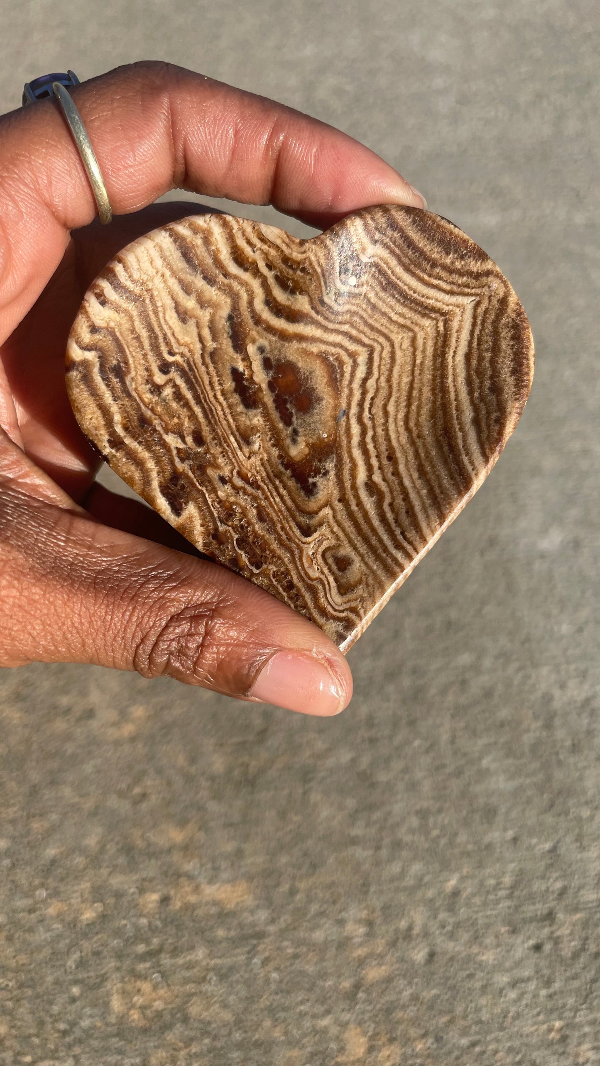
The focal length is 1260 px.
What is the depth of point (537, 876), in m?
0.22
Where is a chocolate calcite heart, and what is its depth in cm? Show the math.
Location: (304, 396)
Edges: (67, 364), (516, 421)
Size in pixels = sqrt((516 - 67)^2 + (421 - 364)^2) = 453 px
True size: about 6.8 cm
Depth = focal length * true size / size in pixels = 1260 * 6.8 / 453 = 18.9 cm
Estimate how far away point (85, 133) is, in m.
0.20
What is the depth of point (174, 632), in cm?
17.7
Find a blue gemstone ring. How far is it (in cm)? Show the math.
Location: (75, 127)
Edges: (45, 74), (111, 218)
Size in pixels = sqrt((111 - 45)^2 + (218 - 74)^2) = 158 px
True size: about 2.5 cm
Depth = focal length * true size / size in pixels = 1260 * 2.5 / 158 = 19.9 cm
